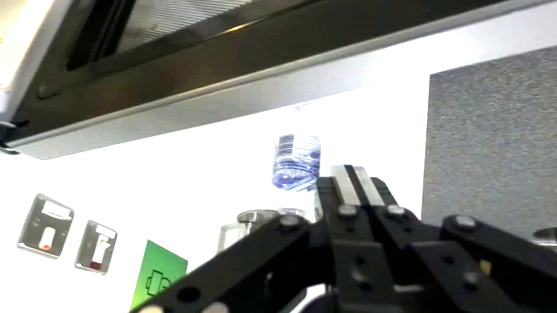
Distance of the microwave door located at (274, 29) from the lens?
Close to 19.1 cm.

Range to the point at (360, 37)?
16.2 cm from the camera.

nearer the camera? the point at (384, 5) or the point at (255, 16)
Pretty sure it's the point at (384, 5).

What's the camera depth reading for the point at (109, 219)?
I'd estimate 89.2 cm.

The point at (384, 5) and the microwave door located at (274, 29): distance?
It's about 5.1 cm.

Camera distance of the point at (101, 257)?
I'd say 85.9 cm.

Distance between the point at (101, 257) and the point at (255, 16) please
78.4 cm

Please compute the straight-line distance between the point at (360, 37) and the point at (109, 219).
Straight line: 84.0 cm.

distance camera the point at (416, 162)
Around 95.7 cm.

